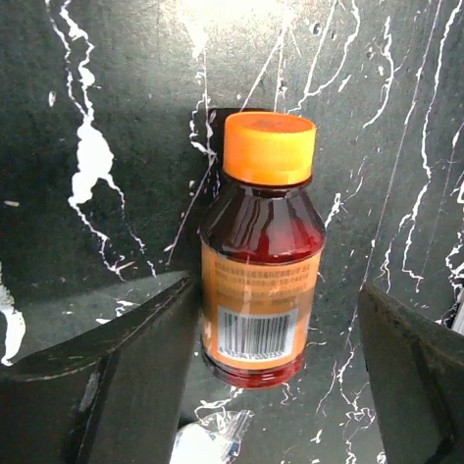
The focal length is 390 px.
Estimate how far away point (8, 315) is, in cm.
14.1
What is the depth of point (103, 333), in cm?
9.1
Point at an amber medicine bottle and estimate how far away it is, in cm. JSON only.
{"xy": [263, 231], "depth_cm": 12.0}
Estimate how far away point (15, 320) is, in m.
0.14
